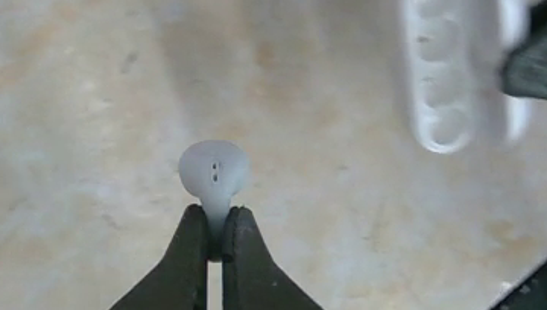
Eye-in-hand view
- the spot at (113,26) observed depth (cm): 27.7
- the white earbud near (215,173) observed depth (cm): 14.3
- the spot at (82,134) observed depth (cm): 27.1
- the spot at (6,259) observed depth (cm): 25.4
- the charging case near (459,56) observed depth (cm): 23.6
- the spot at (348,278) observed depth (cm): 36.5
